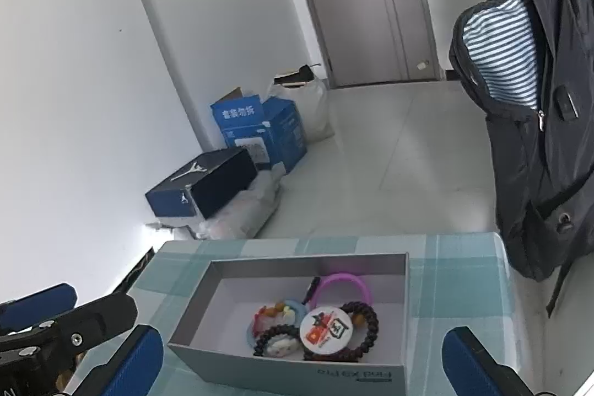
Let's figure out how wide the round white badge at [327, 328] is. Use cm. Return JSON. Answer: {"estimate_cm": 4.2}
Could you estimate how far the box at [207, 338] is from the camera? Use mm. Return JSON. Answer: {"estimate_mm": 290}
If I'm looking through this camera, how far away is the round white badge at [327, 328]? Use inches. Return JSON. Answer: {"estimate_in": 10.2}
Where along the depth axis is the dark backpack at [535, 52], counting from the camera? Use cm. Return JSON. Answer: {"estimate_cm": 28.9}
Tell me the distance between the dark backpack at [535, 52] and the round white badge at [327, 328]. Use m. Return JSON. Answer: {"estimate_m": 0.382}
